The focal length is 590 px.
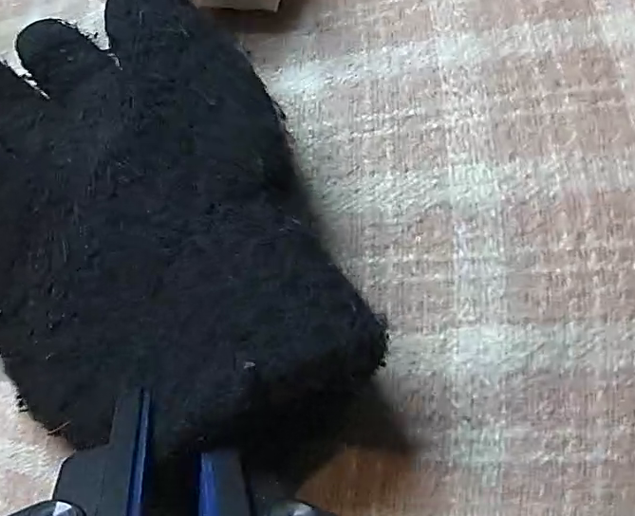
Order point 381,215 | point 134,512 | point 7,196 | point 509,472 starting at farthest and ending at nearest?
point 7,196 → point 381,215 → point 509,472 → point 134,512

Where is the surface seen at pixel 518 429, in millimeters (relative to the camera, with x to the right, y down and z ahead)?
(43, 35, 114)

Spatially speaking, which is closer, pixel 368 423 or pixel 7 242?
pixel 368 423

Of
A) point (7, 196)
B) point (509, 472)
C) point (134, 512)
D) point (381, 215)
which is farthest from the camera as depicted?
point (7, 196)

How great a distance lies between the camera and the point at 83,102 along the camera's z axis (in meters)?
0.171

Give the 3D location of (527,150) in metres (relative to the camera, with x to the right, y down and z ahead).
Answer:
(0.052, -0.025, 0.134)

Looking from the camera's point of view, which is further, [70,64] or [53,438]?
[70,64]

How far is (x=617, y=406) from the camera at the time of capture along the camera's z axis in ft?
0.352

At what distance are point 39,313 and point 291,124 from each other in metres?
0.087

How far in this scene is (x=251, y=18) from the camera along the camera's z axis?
0.184 m

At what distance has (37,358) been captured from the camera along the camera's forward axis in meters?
0.140

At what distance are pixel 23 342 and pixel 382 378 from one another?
0.095 metres

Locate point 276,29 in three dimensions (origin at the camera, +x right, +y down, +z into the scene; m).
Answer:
(-0.011, -0.073, 0.178)

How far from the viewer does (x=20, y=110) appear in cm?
18.5

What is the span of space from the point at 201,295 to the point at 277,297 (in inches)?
0.75

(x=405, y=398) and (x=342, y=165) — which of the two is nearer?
(x=405, y=398)

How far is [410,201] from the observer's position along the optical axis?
141 millimetres

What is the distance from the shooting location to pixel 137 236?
13.5cm

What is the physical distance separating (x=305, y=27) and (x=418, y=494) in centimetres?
13.5

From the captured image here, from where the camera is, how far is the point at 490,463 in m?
0.114

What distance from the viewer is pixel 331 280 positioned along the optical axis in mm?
113

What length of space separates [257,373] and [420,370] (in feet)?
0.127

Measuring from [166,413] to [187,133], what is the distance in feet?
0.207
